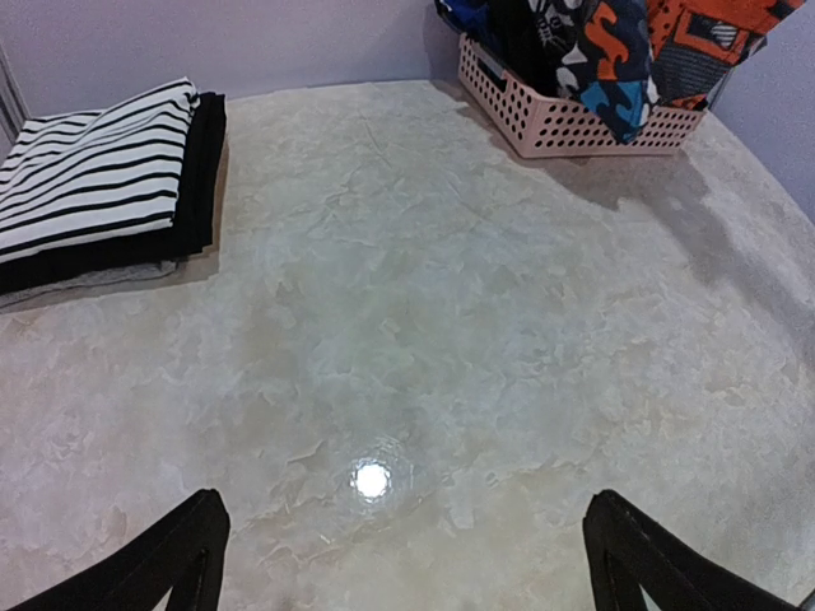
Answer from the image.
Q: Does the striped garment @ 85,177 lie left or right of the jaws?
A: left
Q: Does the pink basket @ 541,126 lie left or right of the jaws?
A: right
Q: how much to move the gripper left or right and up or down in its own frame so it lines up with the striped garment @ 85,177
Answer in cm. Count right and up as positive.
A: (-24.9, 6.1)
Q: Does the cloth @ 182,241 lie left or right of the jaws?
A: left
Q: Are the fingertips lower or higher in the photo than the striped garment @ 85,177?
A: Lower.
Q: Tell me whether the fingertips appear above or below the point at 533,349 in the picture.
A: Below.
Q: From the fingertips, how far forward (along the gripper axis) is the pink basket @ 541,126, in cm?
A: 37.7
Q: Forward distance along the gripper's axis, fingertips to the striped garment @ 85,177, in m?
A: 0.218
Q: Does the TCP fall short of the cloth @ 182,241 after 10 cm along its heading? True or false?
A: True.
